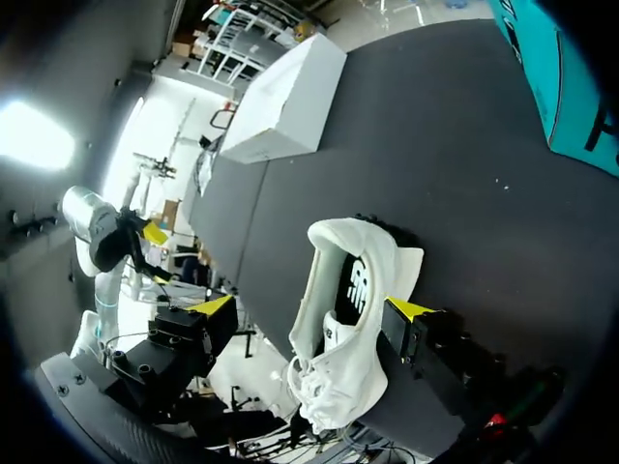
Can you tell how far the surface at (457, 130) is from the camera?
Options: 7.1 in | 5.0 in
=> 7.1 in
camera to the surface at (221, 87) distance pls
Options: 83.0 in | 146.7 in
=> 146.7 in
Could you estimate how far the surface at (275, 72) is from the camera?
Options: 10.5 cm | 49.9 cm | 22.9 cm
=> 49.9 cm
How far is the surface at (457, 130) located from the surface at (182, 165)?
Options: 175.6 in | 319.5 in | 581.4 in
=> 175.6 in
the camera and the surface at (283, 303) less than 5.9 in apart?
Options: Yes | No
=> No
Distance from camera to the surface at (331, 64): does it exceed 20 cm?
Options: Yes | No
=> Yes
